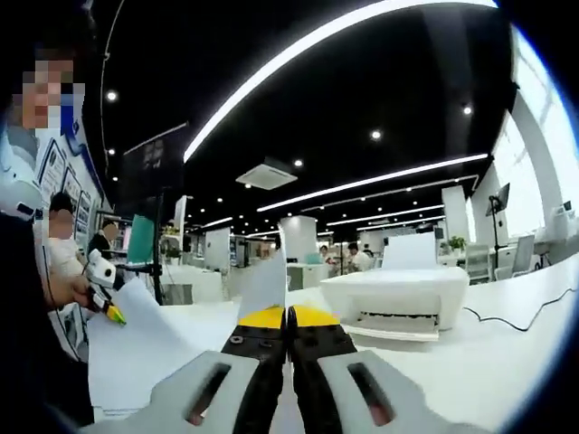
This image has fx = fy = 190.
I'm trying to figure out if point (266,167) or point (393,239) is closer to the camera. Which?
Point (393,239).

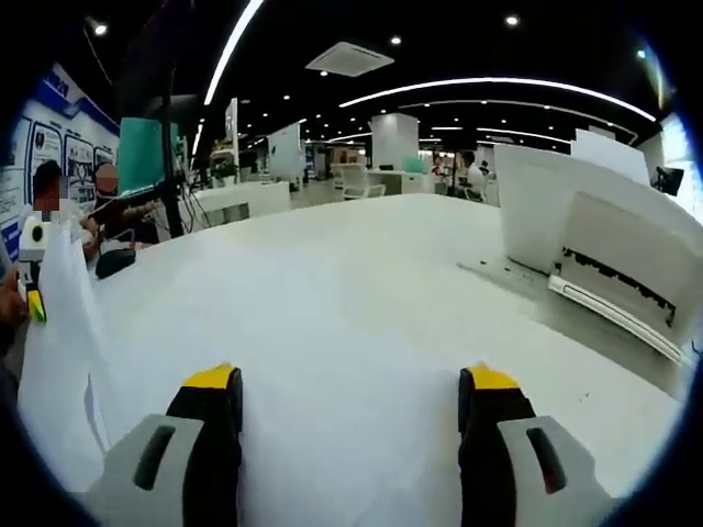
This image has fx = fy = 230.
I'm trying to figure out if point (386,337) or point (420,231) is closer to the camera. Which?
Point (386,337).

